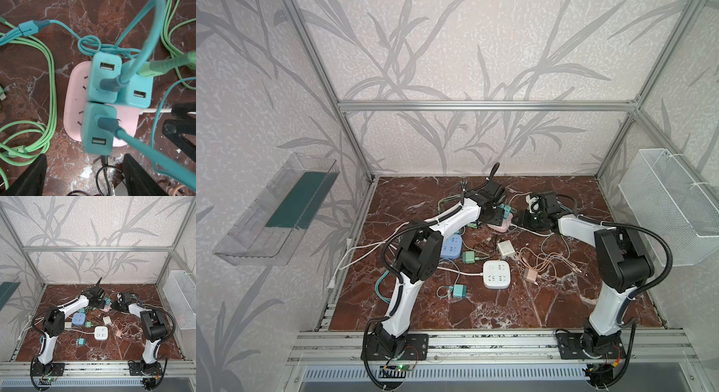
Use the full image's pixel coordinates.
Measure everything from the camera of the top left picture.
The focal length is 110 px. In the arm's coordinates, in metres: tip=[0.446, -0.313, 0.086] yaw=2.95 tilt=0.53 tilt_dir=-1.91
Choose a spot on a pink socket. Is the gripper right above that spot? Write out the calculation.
Pink socket: pixel (75, 95)
Where the gripper would land: (80, 143)
Gap right in the image ~ -0.007 m
Gap up in the image ~ 0.057 m
Image right, in the arm's axes = (cos(yaw), sin(yaw)) = (cos(2.95), sin(2.95)) = (-0.982, 0.190)
Image up, in the arm's axes = (-sin(yaw), cos(yaw)) = (-0.190, -0.982)
Move = gap right * image right + gap up * image up = -0.007 * (-0.982, 0.190) + 0.057 * (-0.190, -0.982) = (-0.004, -0.057) m
New position = tip + move = (0.446, -0.313) + (-0.004, -0.057) = (0.442, -0.370) m
Length of the move = sqrt((-0.004)**2 + (-0.057)**2) = 0.057 m
Lined up (within 0.02 m)? 0.057 >= 0.02, so no
